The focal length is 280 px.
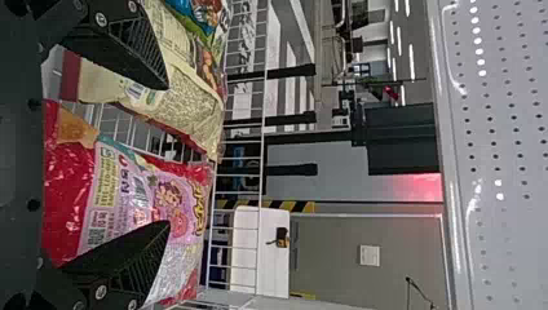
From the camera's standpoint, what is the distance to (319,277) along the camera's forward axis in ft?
6.104

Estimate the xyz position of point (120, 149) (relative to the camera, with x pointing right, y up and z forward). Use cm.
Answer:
(-14.2, 0.4, 25.1)

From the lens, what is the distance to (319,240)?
1923 millimetres

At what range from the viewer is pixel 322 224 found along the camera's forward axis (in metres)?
1.947

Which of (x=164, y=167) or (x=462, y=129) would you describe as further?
(x=462, y=129)

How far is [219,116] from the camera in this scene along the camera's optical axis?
385mm

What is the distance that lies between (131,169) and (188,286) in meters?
0.178

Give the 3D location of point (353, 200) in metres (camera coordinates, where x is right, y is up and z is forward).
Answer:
(0.523, -0.327, 1.950)

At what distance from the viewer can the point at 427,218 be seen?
177.7cm

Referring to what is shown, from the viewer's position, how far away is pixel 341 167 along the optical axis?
2024mm

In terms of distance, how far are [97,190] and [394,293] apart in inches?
75.68

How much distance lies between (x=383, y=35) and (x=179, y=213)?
9.335 meters

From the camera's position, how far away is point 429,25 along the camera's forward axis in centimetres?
40.9

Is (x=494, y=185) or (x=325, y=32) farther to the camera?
(x=325, y=32)

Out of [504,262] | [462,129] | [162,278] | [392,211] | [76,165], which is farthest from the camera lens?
[392,211]

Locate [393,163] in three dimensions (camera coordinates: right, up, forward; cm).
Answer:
(53.6, -4.5, 130.1)

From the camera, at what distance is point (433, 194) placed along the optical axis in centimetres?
183.3

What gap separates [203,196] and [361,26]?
951.6 cm

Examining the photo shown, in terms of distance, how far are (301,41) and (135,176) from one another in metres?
5.512

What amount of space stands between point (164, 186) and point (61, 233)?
0.106 m

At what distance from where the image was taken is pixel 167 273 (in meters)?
0.278

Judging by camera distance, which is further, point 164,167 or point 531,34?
point 531,34

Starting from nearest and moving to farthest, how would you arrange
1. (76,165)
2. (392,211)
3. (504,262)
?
(76,165) < (504,262) < (392,211)
